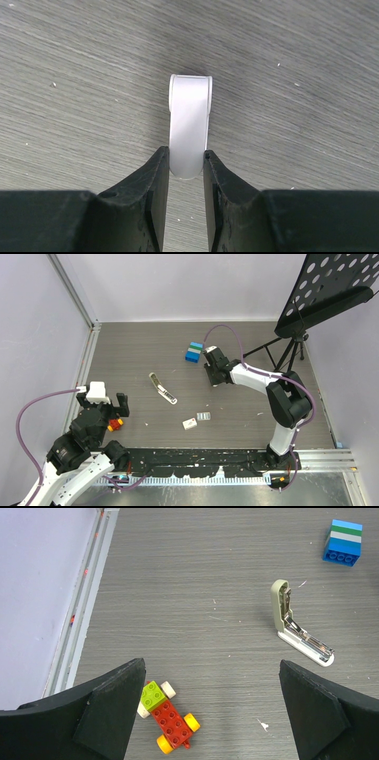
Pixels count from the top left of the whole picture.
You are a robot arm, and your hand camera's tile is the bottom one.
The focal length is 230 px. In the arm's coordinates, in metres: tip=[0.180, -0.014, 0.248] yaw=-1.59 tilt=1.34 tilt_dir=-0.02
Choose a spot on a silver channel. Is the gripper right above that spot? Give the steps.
Silver channel: pixel (86, 603)
Going straight down, the gripper lands at: (216, 716)
Gap right in the picture ≈ -0.268 m
Gap up in the picture ≈ 0.226 m
Picture right, in the arm's axes = (cos(yaw), sin(yaw)) = (cos(-1.59), sin(-1.59)) = (-0.019, -1.000)
Picture up, in the arm's axes = (-sin(yaw), cos(yaw)) = (1.000, -0.019)
Move = gap right × picture right + gap up × picture up = -0.268 × (-0.019, -1.000) + 0.226 × (1.000, -0.019) = (0.231, 0.264) m
Target = tip + move = (0.180, -0.014) + (0.231, 0.264) = (0.411, 0.250) m
Distance to move = √(0.231² + 0.264²) = 0.351 m
Lined up (within 0.02 m)? 0.351 ≥ 0.02, so no
